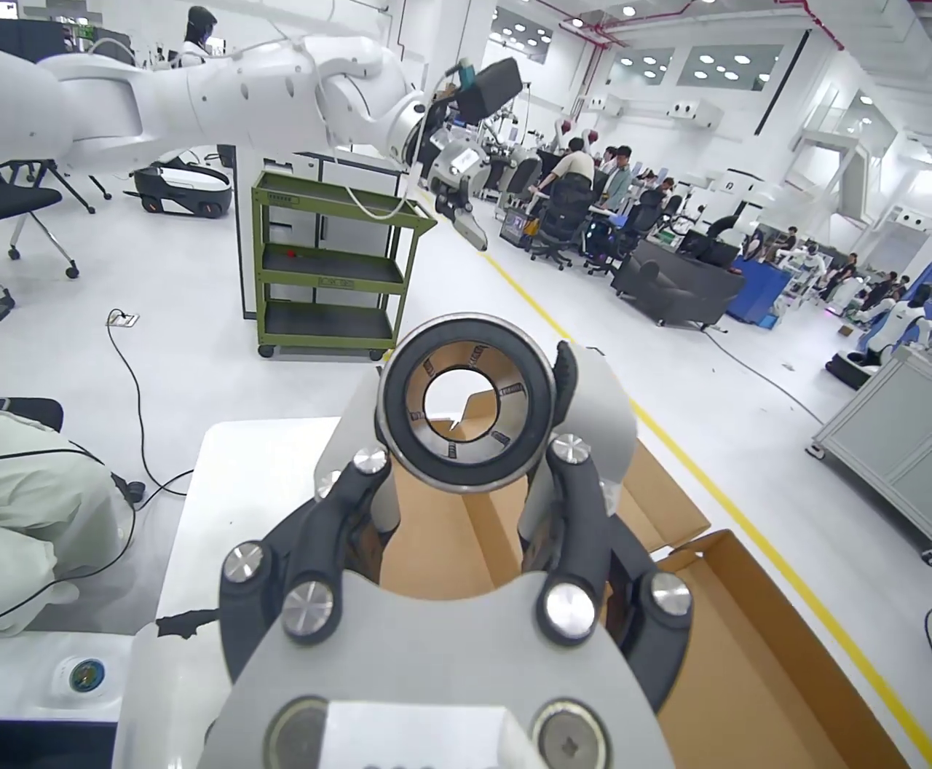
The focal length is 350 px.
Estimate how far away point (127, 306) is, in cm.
164.7
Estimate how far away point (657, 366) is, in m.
2.37
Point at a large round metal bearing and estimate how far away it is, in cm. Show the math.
Position in the image: (486, 345)
Edges: (451, 491), (480, 315)
Apparent size = sqrt((480 - 451)^2 + (491 - 315)^2) = 178 px
Real size: about 5.0 cm
Distance = focal length * real size / apparent size = 350 * 5.0 / 178 = 9.8 cm
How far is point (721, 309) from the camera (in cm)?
290.2
